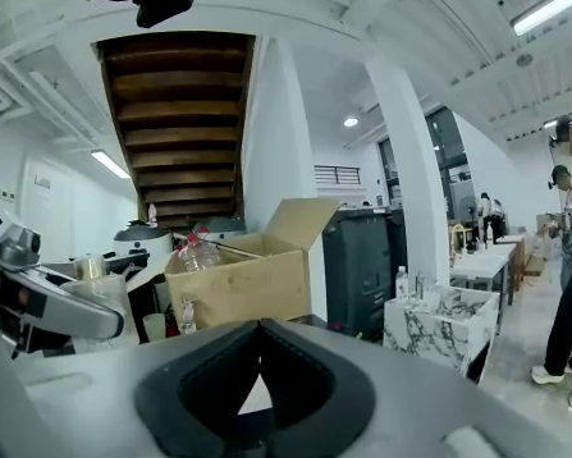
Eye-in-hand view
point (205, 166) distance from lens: 2.11 m
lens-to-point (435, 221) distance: 1.17 m
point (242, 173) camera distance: 2.65 m
